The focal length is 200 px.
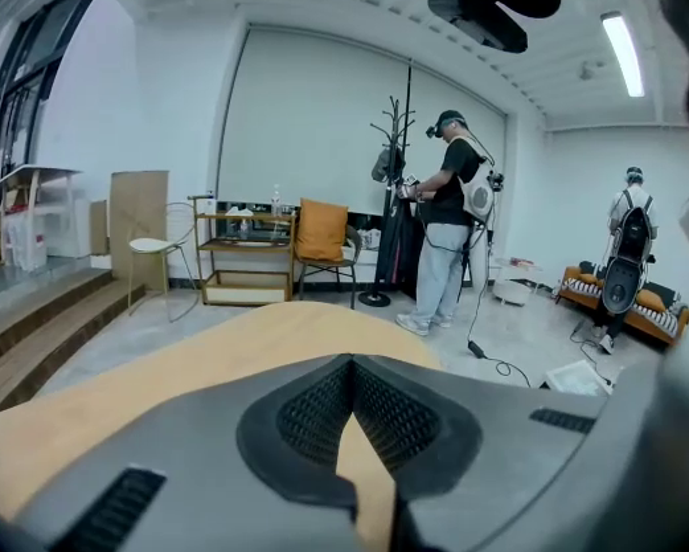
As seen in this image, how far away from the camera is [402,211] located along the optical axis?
1480mm

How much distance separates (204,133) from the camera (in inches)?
45.01

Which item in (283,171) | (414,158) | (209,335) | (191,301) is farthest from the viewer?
(414,158)

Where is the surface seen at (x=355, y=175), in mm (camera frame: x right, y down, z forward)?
(97, -942, 1731)

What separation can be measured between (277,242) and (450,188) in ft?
4.31

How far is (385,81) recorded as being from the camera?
1469mm

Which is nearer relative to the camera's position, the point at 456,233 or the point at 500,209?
the point at 456,233

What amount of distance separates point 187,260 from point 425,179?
2421 millimetres

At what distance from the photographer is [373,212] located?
6.227 ft

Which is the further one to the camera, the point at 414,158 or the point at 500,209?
the point at 500,209

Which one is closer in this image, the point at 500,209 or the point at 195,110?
the point at 195,110

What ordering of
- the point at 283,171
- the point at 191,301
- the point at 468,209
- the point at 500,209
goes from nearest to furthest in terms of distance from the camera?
the point at 468,209 < the point at 191,301 < the point at 283,171 < the point at 500,209

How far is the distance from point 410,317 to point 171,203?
2.02 metres

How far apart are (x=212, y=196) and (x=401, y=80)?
2.17 metres

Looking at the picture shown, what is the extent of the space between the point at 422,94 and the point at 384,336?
252.2cm

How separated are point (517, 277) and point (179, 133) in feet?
14.99

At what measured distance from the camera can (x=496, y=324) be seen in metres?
1.47

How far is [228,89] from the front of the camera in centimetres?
114.8

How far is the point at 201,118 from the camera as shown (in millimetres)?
1094

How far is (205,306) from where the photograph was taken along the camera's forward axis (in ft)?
4.28

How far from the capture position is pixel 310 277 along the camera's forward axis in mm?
1769

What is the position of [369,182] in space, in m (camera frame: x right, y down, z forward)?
(0.241, -0.903, 1.787)

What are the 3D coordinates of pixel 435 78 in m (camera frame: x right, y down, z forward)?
(1.059, -2.268, 1.554)
